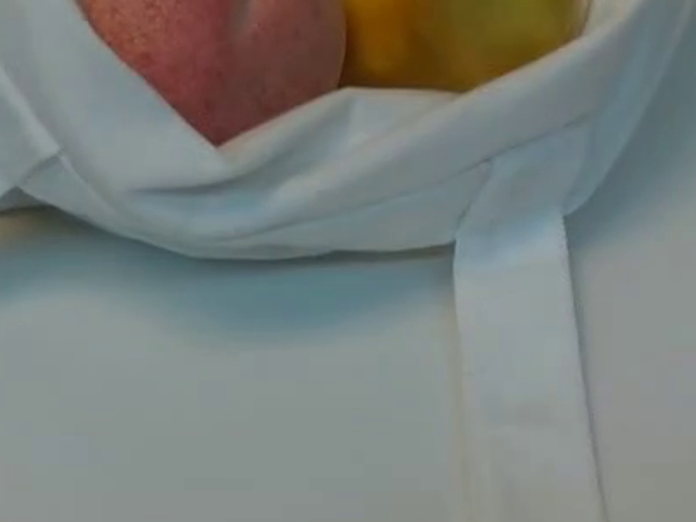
Question: Which is at a greater distance from the camera, pixel (4, 132) or pixel (634, 75)?
Answer: Pixel (634, 75), I'd say.

Question: Could you estimate how far pixel (259, 337) is from the camera (cm)?
Answer: Close to 32.9 cm.

Question: Can you tell how far pixel (332, 18) is from the camera (cm)?
Answer: About 32.3 cm.

Question: Depth of pixel (558, 260) from the viewer (cm)?
Answer: Estimated at 34.4 cm.

Question: I need to know: is pixel (622, 277) over 70 cm from the camera?
Answer: no

Question: How far is it from pixel (259, 337) over to pixel (558, 260) (cm)?
Answer: approx 6.6 cm

Question: How far away does pixel (572, 204) sit from the point where this was shot (cm)?
Answer: About 35.5 cm.

